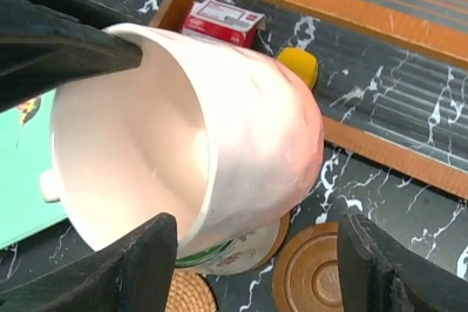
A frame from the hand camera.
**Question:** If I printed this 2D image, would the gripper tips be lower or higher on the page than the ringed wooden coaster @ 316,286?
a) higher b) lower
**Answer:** a

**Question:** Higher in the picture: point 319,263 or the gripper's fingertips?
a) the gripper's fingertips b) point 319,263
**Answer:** a

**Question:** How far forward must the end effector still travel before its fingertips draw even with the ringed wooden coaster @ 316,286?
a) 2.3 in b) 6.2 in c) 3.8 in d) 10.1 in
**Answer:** c

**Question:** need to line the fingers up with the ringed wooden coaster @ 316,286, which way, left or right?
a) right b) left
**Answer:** a

